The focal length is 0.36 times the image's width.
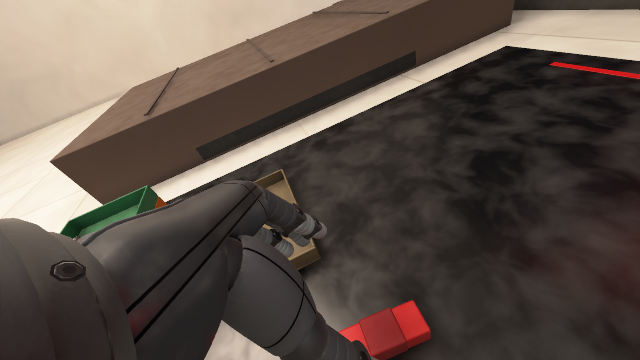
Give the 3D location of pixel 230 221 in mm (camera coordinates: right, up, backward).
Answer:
(-29, -13, -80)

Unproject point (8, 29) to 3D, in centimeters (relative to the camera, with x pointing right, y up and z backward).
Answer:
(-196.5, 94.9, -156.1)

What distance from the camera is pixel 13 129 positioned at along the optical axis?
1.83 meters

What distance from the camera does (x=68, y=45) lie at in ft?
5.54

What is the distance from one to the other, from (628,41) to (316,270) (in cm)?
70.4

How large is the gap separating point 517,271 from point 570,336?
53 millimetres

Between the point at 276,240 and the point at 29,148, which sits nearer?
the point at 276,240

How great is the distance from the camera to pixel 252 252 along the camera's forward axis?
0.07 meters

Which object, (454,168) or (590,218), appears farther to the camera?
(454,168)

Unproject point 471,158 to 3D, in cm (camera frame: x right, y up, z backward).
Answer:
(20.8, 3.0, -34.0)

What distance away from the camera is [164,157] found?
568mm

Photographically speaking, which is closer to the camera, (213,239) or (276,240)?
(213,239)

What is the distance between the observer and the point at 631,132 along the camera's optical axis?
0.30 m

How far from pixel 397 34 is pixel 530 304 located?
598 mm

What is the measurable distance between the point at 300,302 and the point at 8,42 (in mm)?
2668

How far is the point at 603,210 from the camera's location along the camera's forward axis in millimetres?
239

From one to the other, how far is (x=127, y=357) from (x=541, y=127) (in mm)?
468

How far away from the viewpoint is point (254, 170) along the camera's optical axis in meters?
0.49

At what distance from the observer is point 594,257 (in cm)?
21.3

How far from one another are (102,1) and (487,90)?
2.33 m

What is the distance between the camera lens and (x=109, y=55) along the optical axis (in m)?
1.78

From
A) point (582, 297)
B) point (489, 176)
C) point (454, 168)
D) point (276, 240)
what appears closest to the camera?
point (276, 240)

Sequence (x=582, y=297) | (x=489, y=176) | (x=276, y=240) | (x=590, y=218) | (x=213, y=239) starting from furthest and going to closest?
1. (x=489, y=176)
2. (x=590, y=218)
3. (x=582, y=297)
4. (x=276, y=240)
5. (x=213, y=239)
